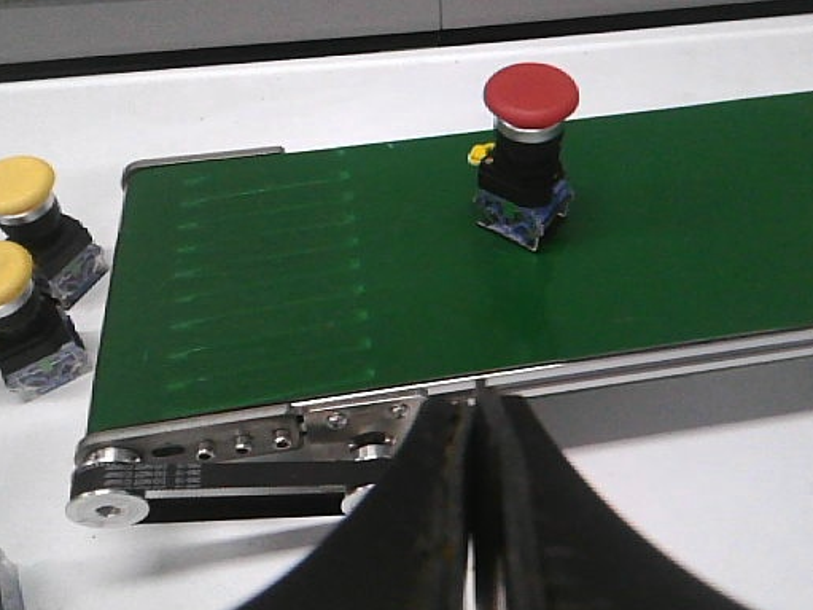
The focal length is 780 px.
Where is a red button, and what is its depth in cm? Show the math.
Location: (533, 96)
Edges: (484, 96), (578, 96)
Size in the image = 578 - 484 = 94 px
True size: about 3.6 cm
Distance from the camera = focal length * true size / size in the image = 780 * 3.6 / 94 = 29.9 cm
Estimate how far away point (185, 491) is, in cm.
28.6
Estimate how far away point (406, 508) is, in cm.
8.4
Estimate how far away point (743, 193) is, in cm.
37.9
